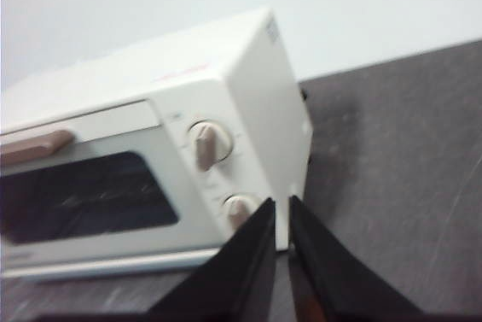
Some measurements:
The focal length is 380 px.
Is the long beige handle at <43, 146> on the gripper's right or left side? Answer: My answer: left.
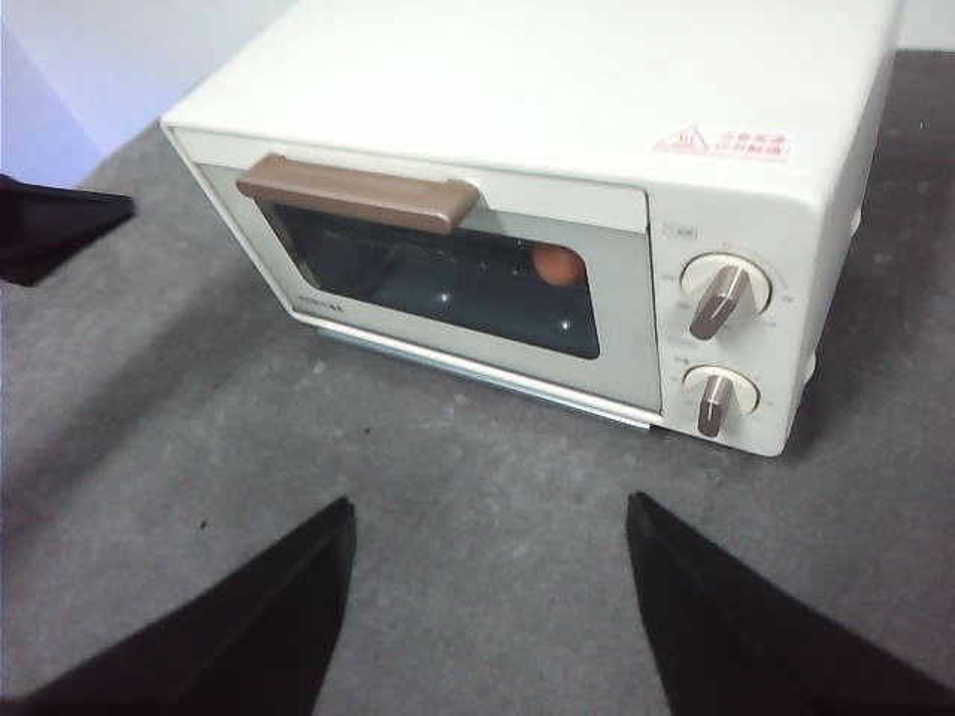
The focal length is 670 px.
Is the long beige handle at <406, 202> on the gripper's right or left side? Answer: My answer: left.
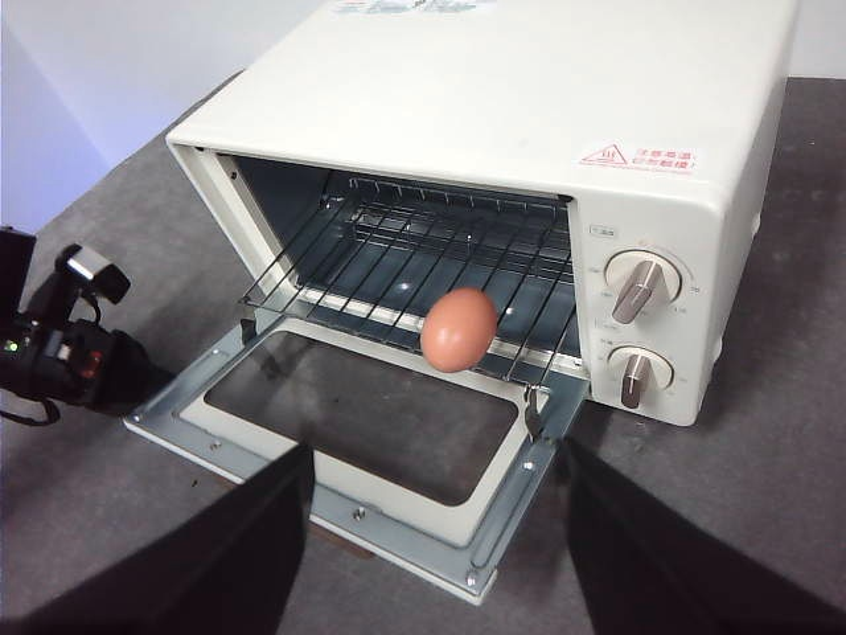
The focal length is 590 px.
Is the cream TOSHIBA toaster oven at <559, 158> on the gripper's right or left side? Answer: My answer: right.
